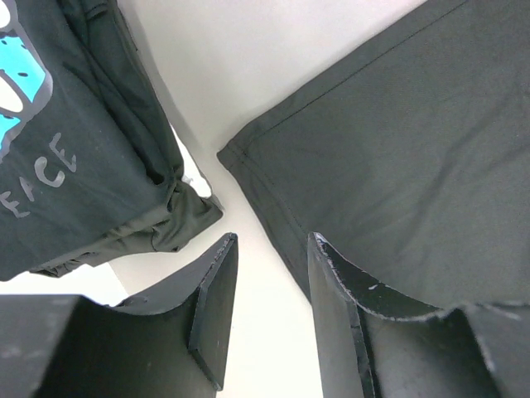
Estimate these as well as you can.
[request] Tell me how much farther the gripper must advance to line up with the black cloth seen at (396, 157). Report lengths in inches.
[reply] about 3.4 in
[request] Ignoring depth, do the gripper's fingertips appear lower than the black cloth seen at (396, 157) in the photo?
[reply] yes
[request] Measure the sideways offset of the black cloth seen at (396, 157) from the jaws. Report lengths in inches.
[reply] 3.4 in to the right
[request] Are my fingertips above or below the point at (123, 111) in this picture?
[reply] below
